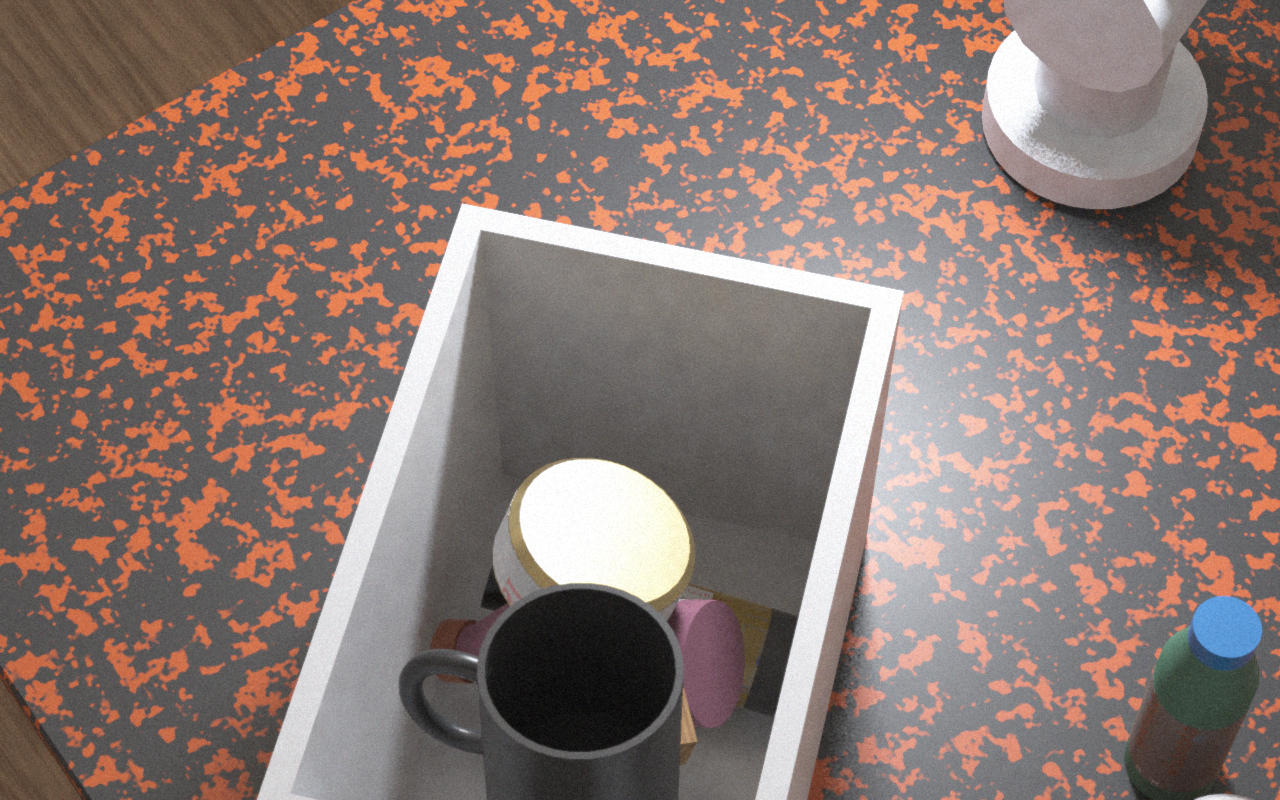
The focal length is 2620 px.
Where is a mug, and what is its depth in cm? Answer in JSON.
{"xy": [567, 698], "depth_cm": 111.0}
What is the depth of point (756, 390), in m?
1.217
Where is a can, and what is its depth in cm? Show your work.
Pixel: (594, 534)
Opposite edges: (500, 527), (694, 545)
Span in pixels = √((694 − 500)² + (545 − 527)²) = 195 px
Real span ≈ 8.6 cm
Depth = focal length × real span / span in pixels = 2620 × 8.6 / 195 = 115.5 cm
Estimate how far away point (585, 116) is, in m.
1.471
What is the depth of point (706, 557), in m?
1.319
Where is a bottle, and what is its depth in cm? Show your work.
Pixel: (1195, 702)
Opposite edges: (1150, 679), (1243, 719)
Span in pixels = √((1243 − 1150)² + (719 − 679)²) = 101 px
Real span ≈ 4.4 cm
Depth = focal length × real span / span in pixels = 2620 × 4.4 / 101 = 114.1 cm
